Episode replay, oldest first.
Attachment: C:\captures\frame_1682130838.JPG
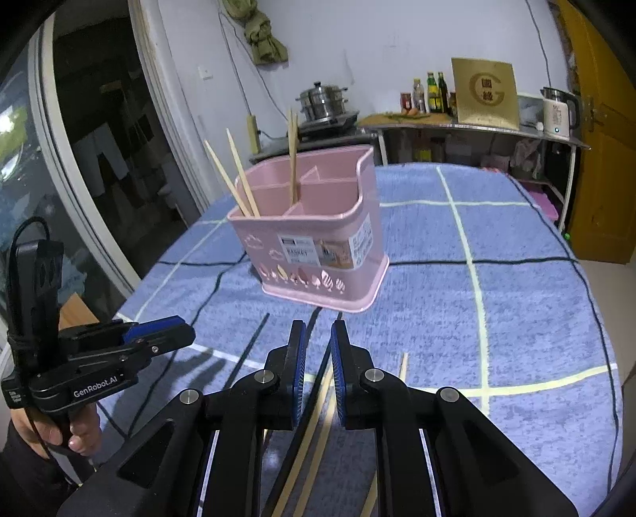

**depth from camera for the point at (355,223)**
19.4 centimetres.

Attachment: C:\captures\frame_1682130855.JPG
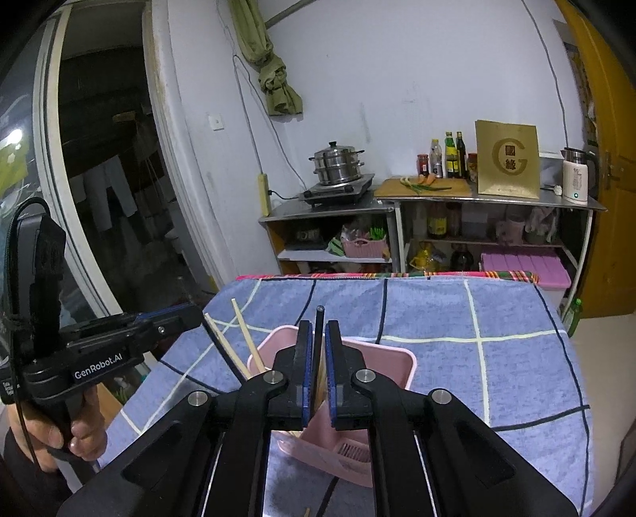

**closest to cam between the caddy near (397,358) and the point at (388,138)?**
The caddy near (397,358).

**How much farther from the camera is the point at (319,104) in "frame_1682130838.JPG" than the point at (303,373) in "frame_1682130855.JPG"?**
101.0 centimetres.

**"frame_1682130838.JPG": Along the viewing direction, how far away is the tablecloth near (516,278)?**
20.3 centimetres.

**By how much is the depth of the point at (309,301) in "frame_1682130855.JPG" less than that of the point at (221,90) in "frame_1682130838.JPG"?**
48.6 centimetres.

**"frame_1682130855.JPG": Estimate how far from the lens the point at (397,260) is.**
115.0 centimetres.

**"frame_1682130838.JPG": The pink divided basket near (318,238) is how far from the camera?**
20.5 centimetres.

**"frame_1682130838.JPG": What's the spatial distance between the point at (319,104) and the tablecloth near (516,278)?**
126.3 centimetres.

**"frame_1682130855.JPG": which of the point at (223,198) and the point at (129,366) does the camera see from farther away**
The point at (223,198).

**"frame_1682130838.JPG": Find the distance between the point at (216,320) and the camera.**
28.5 centimetres.

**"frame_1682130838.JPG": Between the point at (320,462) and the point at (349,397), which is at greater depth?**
The point at (320,462).

